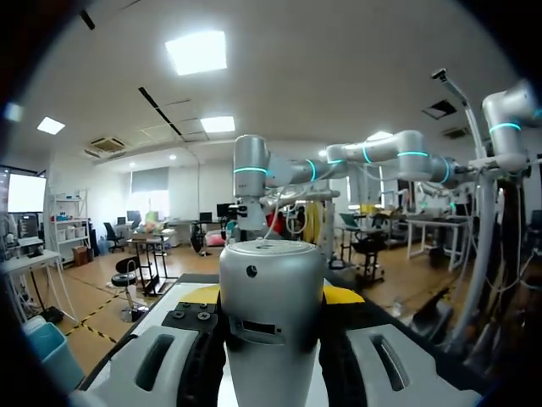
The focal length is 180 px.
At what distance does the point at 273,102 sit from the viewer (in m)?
2.411

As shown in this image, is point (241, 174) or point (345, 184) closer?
point (241, 174)

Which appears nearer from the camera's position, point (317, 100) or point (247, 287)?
point (247, 287)

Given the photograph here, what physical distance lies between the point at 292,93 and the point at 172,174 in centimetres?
385.1

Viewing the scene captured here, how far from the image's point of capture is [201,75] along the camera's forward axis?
5.057 feet

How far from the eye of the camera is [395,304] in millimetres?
1375

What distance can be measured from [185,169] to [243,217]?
4.741 meters

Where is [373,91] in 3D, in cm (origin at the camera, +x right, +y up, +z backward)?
(142.5, 170.3, -188.5)

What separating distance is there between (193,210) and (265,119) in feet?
9.884

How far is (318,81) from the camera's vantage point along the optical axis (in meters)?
1.861

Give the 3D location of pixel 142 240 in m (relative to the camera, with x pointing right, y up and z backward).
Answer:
(-1.547, -0.357, -1.656)

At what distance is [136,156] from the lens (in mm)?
3398

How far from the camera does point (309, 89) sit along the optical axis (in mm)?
2054

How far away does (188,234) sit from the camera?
4493mm

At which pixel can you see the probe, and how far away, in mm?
[272,314], 66 mm

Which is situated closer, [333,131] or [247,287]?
[247,287]

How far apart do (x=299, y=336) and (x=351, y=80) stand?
8.531 ft

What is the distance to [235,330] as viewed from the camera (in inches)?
2.77
